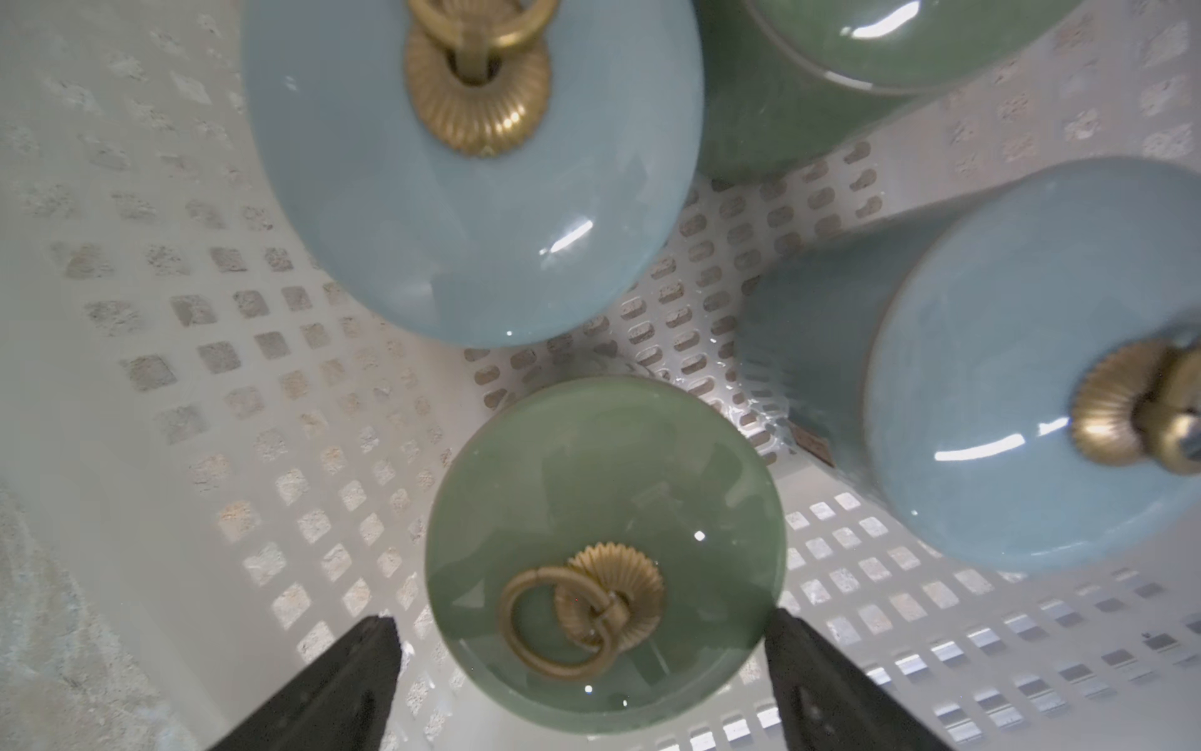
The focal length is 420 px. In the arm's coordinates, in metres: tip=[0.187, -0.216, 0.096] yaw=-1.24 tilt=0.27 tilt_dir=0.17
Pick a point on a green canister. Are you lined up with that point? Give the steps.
Green canister: at (815, 69)
Spot straight below the gripper: (587, 626)
Offset right in the image ≈ 0.043 m
Offset up in the image ≈ 0.107 m
Image right, in the arm's axes = (cos(yaw), sin(yaw)) = (cos(-1.24), sin(-1.24)) = (0.325, -0.946)
Image up, in the arm's axes = (-sin(yaw), cos(yaw)) = (0.946, 0.325)
Move = offset right × image right + offset up × image up = 0.043 × (0.325, -0.946) + 0.107 × (0.946, 0.325) = (0.115, -0.006) m
Goal = tip + move = (0.187, -0.216) + (0.115, -0.006) = (0.302, -0.222) m
Distance to move = √(0.115² + (-0.006)²) = 0.115 m
Lined up (within 0.02 m)? 0.115 ≥ 0.02, so no
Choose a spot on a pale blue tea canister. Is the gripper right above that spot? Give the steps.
Pale blue tea canister: at (978, 345)
Spot straight below the gripper: (587, 626)
Offset right in the image ≈ 0.077 m
Offset up in the image ≈ 0.059 m
Image right, in the arm's axes = (cos(yaw), sin(yaw)) = (cos(-1.24), sin(-1.24)) = (0.325, -0.946)
Image up, in the arm's axes = (-sin(yaw), cos(yaw)) = (0.946, 0.325)
Move = offset right × image right + offset up × image up = 0.077 × (0.325, -0.946) + 0.059 × (0.946, 0.325) = (0.081, -0.054) m
Goal = tip + move = (0.187, -0.216) + (0.081, -0.054) = (0.268, -0.270) m
Distance to move = √(0.081² + (-0.054)²) = 0.097 m
Lined up (within 0.02 m)? 0.097 ≥ 0.02, so no
